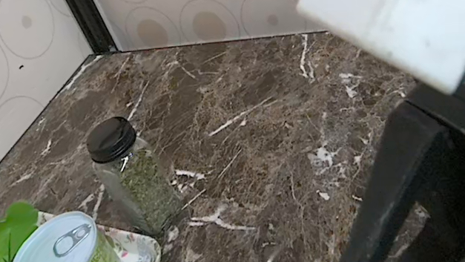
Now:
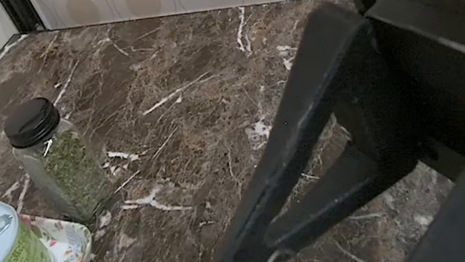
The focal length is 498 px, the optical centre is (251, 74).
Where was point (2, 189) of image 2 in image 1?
[79, 200]
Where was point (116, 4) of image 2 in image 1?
[184, 28]
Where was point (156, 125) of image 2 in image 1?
[221, 146]
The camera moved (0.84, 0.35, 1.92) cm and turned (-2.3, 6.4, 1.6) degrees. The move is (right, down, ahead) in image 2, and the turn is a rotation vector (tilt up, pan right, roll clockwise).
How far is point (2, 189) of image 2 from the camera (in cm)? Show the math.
In image 1: (79, 200)
Lens distortion: small, but non-square pixels can throw off triangulation
Estimated depth: about 51.2 cm
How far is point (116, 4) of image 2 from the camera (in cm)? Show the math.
In image 1: (184, 28)
Lens distortion: small, but non-square pixels can throw off triangulation
Estimated depth: about 78.6 cm
